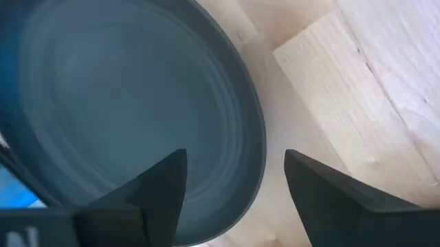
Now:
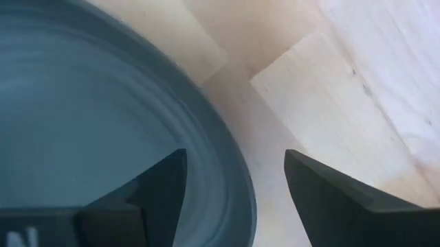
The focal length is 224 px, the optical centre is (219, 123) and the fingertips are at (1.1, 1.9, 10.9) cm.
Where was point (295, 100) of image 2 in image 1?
[307, 71]
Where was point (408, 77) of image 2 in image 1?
[406, 58]
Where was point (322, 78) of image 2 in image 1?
[331, 54]
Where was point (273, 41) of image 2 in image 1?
[293, 21]
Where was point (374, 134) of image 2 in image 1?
[375, 107]
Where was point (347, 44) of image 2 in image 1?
[354, 27]
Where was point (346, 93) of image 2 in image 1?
[351, 68]
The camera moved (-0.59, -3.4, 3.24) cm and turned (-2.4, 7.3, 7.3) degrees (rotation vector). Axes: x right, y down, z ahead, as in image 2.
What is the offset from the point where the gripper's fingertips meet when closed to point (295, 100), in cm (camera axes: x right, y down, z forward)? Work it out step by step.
Same point in image 1: (307, 71)
Lens distortion: small
Corrected for the turn = (307, 71) rotated by (2.4, -7.3, -7.3) degrees = (269, 54)
Shift in y = 54 - 100 = -46 px
Pixels from centre = 54 - 123 = -69 px
Depth = (focal length * move down - pixels from centre * move ahead) / shift = (224 * (-3.4) - (-69) * 3.24) / (-46) = (-761.6 - (-223.56)) / (-46) = -538.04 / (-46) = 11.7 cm
Right of the camera = (x - centre x) * depth / focal length = (295 - 219) * 11.7 / 224 = 4.0 cm
Down from the camera = (y - centre y) * depth / focal length = (100 - 123) * 11.7 / 224 = -1.2 cm
Offset = (right, down, depth) - fingertips = (4.0, -1.2, 11.7) - (1.1, 1.9, 10.9) = (2.9, -3.1, 0.8) cm
Would the fingertips close on that exact spot? no
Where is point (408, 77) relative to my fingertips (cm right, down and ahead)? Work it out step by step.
Same point in image 1: (406, 58)
Lens distortion: small
Corrected for the turn = (406, 58) rotated by (2.4, -7.3, -7.3) degrees = (355, 34)
Shift in x = 355 - 408 = -53 px
Pixels from centre = 355 - 219 = 136 px
Depth = (focal length * move right - pixels from centre * move ahead) / shift = (224 * (-0.59) - 136 * 3.24) / (-53) = (-132.16 - 440.64) / (-53) = -572.8 / (-53) = 10.8 cm
Right of the camera = (x - centre x) * depth / focal length = (408 - 219) * 10.8 / 224 = 9.1 cm
Down from the camera = (y - centre y) * depth / focal length = (77 - 123) * 10.8 / 224 = -2.2 cm
Offset = (right, down, depth) - fingertips = (9.1, -2.2, 10.8) - (1.1, 1.9, 10.9) = (8.0, -4.1, -0.1) cm
Would the fingertips close on that exact spot? no
